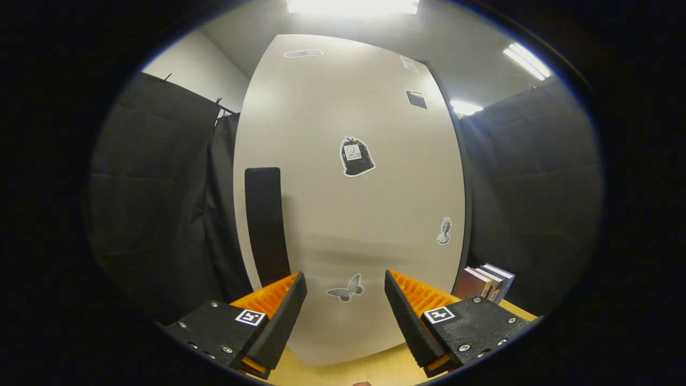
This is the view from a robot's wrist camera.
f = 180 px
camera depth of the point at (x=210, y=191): 768 millimetres
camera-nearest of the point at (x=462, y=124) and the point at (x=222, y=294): the point at (x=222, y=294)
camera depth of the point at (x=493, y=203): 799 millimetres
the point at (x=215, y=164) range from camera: 812 millimetres
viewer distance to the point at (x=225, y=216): 767 millimetres
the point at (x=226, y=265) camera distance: 707 millimetres
